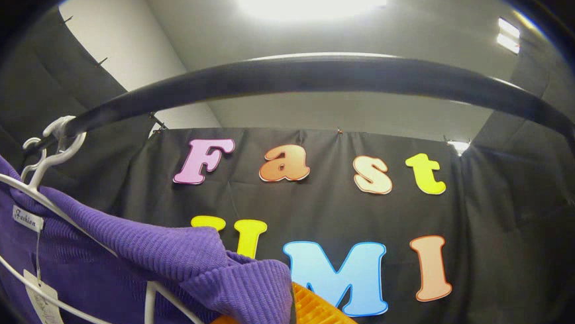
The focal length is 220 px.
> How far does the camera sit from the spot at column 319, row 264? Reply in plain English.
Maybe 59.3 centimeters.
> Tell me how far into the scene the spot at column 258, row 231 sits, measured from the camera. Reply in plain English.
Roughly 70.7 centimeters from the viewpoint.
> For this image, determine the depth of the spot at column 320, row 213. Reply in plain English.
75.3 centimeters or so.
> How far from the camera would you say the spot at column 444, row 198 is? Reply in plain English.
Its depth is about 73.9 centimeters.
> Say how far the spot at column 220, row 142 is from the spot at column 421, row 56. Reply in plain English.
I get 203.6 centimeters.
